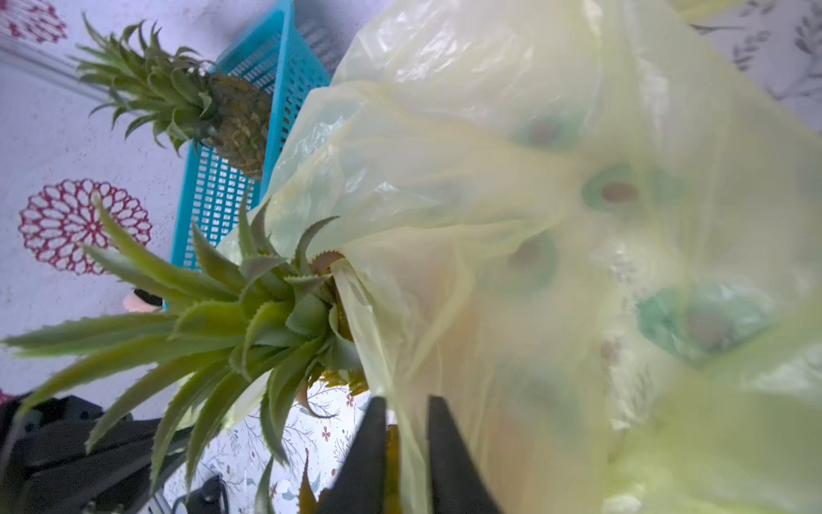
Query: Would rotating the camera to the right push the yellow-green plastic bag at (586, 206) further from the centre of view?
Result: No
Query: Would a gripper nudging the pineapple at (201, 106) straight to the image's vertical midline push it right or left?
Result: Right
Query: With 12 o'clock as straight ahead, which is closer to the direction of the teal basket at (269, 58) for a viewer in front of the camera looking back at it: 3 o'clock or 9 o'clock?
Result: 3 o'clock
